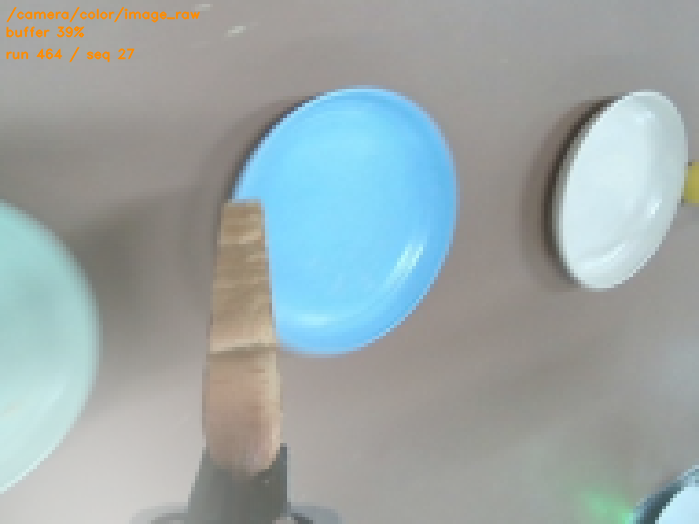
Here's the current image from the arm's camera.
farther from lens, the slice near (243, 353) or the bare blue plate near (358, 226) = The bare blue plate.
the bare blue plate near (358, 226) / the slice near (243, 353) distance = 33.7 cm.
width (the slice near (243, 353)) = 1.7 cm.
